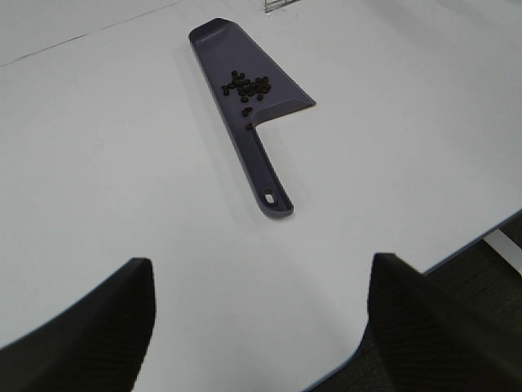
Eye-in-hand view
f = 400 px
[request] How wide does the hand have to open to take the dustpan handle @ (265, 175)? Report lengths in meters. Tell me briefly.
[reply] The dustpan handle @ (265, 175) has a width of 0.029 meters.
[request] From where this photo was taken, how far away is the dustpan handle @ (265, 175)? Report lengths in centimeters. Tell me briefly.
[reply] The dustpan handle @ (265, 175) appears at a camera distance of 42.5 centimeters.
